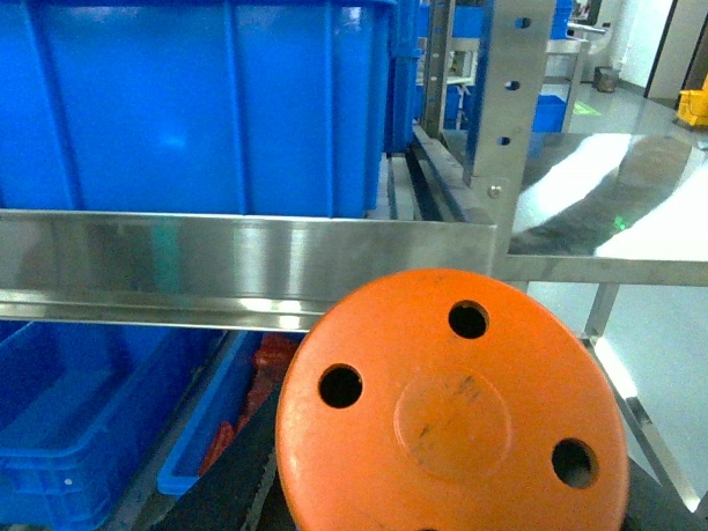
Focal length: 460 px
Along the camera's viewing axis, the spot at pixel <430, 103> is 1.02 m out.
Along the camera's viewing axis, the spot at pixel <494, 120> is 0.43 m out.
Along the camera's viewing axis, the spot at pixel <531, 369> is 0.07 m out.
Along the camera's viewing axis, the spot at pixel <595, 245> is 0.61 m out.
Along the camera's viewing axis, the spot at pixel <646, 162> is 0.91 m out.
